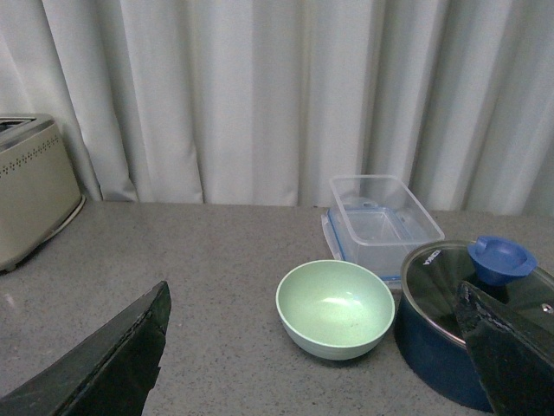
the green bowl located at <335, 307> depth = 44.0 cm
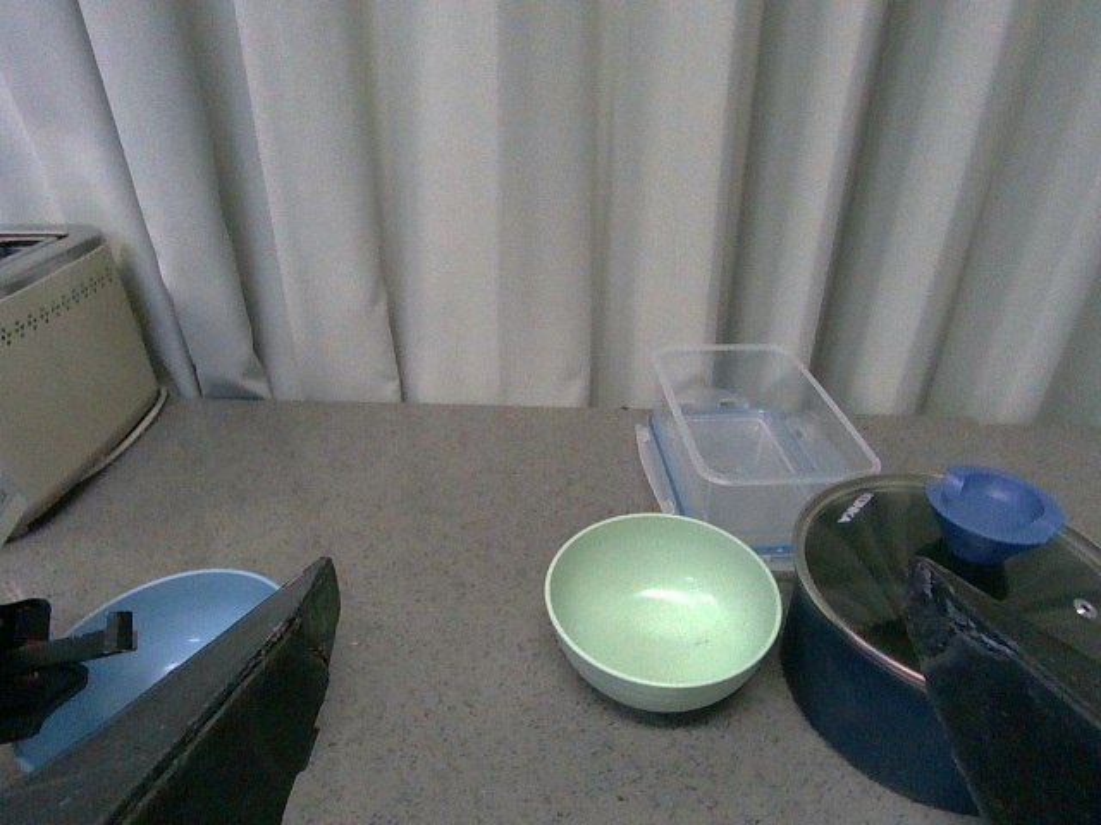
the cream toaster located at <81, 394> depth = 56.9 cm
